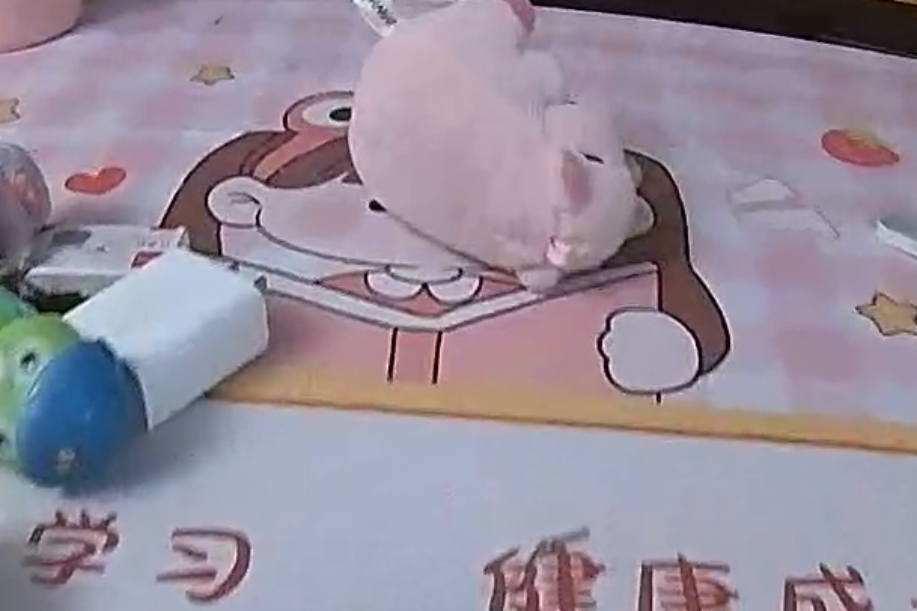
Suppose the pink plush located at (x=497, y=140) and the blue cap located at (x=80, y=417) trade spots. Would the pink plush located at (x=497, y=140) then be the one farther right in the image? No
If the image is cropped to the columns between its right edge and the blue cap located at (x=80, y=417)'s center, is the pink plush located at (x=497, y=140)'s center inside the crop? Yes
